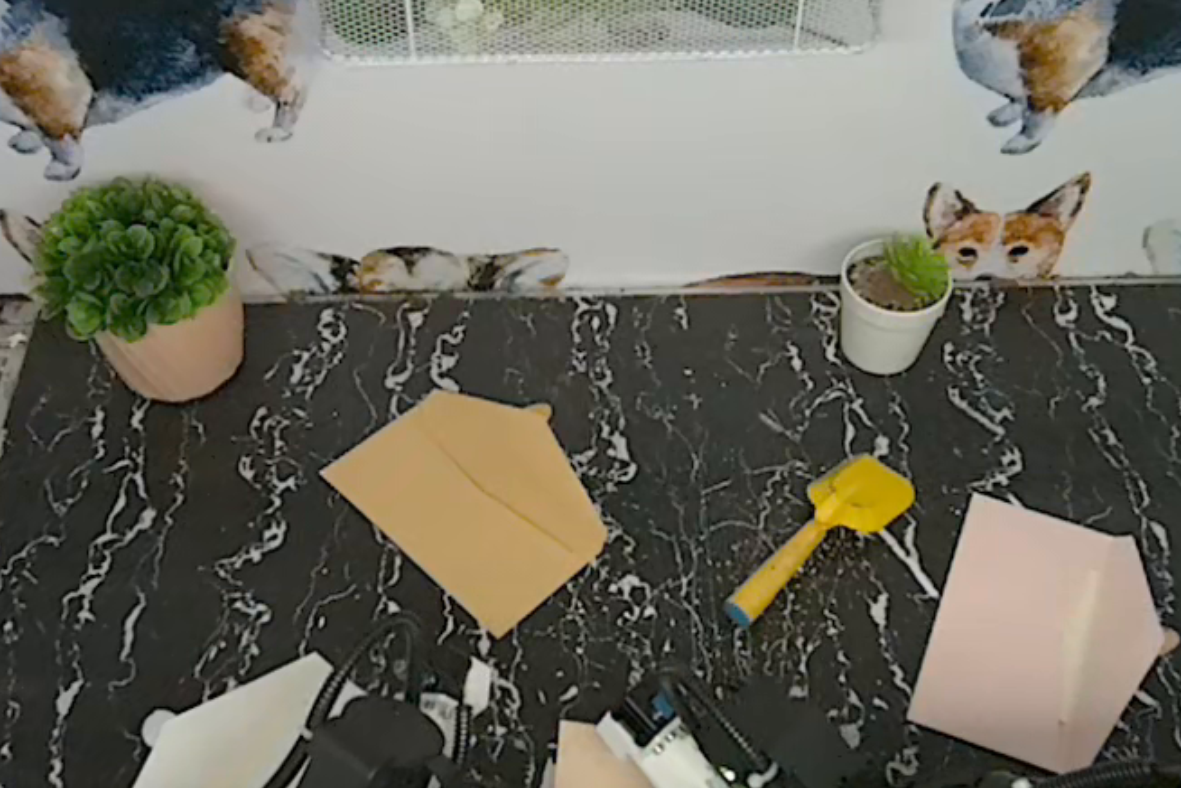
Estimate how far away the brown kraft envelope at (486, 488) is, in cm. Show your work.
Real size ≈ 15.5 cm
Endpoints: (419, 555), (553, 421)
Apparent size = √((553 - 419)² + (555 - 421)²) = 190 px
Focal length ≈ 1350 px
Depth = focal length × real size / apparent size = 1350 × 15.5 / 190 = 110.1 cm
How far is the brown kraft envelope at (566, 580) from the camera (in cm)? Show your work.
Real size ≈ 10.7 cm
Endpoints: (520, 631), (611, 530)
Apparent size = √((611 - 520)² + (631 - 530)²) = 136 px
Depth = focal length × real size / apparent size = 1350 × 10.7 / 136 = 106.2 cm
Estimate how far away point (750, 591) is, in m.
1.026
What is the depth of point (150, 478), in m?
1.117
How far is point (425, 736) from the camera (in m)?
0.708
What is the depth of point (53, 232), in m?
1.050
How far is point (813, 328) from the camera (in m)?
1.221
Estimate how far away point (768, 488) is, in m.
1.101
